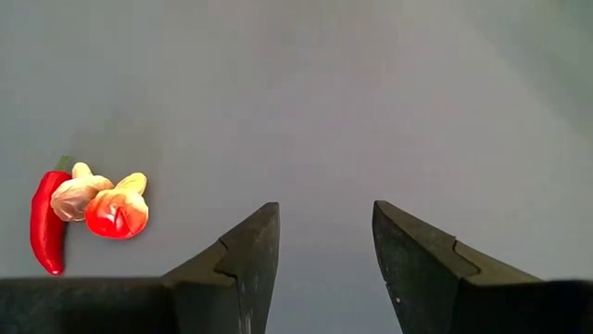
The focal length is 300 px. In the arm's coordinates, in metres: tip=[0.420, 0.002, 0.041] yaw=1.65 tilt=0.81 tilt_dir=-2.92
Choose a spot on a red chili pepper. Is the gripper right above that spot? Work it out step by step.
Red chili pepper: at (48, 226)
Where the gripper would land: (330, 241)
Gap right in the image ≈ -0.140 m
Gap up in the image ≈ 0.006 m
Image right, in the arm's axes = (cos(yaw), sin(yaw)) = (cos(1.65), sin(1.65)) = (-0.079, 0.997)
Image up, in the arm's axes = (-sin(yaw), cos(yaw)) = (-0.997, -0.079)
Move = gap right · image right + gap up · image up = -0.140 · (-0.079, 0.997) + 0.006 · (-0.997, -0.079) = (0.005, -0.140) m
Goal = tip + move = (0.420, 0.002) + (0.005, -0.140) = (0.425, -0.138) m
Distance to move = √(0.005² + (-0.140)²) = 0.140 m
Lined up (within 0.02 m)? 0.140 ≥ 0.02, so no
